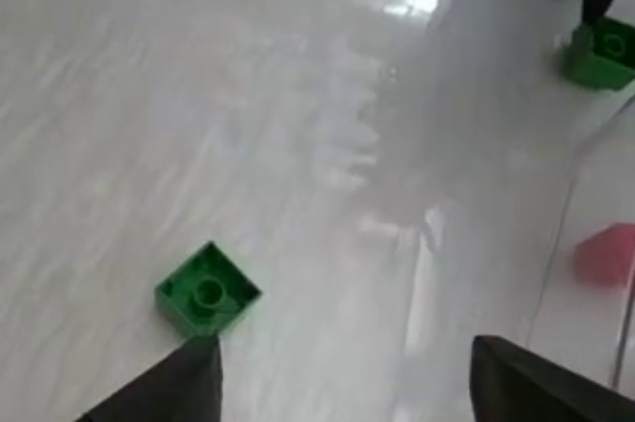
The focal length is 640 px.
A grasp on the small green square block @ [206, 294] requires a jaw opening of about 3.6 cm.
